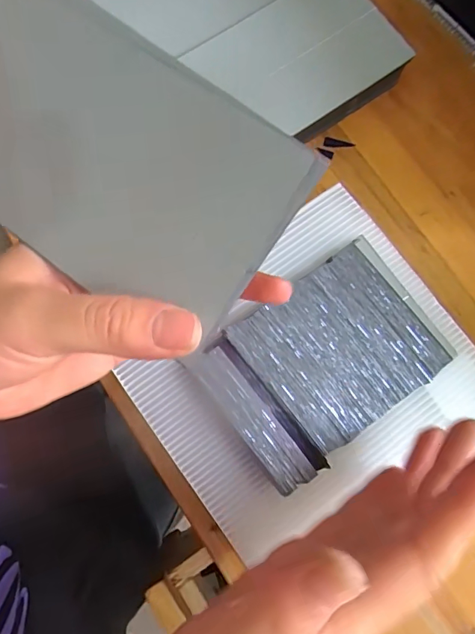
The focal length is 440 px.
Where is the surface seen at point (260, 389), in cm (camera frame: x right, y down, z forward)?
(1.1, 3.6, 21.6)

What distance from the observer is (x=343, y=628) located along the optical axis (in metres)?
0.133

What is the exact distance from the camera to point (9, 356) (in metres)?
0.144

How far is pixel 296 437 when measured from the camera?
213 mm

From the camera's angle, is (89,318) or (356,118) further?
(356,118)

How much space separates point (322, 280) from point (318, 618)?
0.491ft

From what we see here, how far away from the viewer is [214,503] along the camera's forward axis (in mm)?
214

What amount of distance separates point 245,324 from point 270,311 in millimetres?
15

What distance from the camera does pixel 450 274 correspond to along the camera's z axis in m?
0.262

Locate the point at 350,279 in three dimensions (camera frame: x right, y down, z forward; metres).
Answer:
(0.059, -0.019, 0.228)

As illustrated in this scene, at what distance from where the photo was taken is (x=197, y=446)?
0.715ft

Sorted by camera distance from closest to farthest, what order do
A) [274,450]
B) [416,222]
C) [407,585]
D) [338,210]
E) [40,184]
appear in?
[407,585] → [40,184] → [274,450] → [338,210] → [416,222]

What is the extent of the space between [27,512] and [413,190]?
1.422 ft

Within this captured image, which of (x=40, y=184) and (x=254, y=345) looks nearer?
(x=40, y=184)

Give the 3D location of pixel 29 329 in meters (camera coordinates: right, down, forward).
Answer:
(-0.066, 0.004, 0.139)

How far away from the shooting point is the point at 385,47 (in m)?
0.257

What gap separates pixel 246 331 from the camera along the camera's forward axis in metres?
0.221

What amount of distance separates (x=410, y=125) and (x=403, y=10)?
8.4cm

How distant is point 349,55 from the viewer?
0.260 m

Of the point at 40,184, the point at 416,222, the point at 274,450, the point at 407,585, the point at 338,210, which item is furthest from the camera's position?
the point at 416,222

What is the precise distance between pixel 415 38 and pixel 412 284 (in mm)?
171

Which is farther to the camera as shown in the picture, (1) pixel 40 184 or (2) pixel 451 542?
(1) pixel 40 184

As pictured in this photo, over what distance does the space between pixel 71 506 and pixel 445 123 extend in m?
0.450
